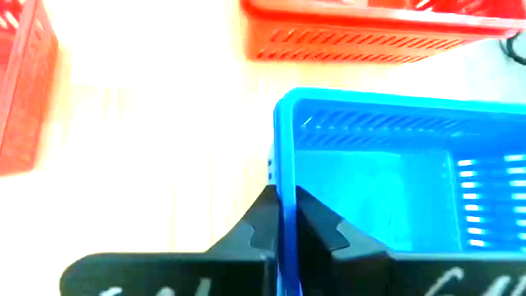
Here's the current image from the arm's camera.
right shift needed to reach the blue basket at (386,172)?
Yes
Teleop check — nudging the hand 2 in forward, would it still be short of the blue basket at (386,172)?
Yes
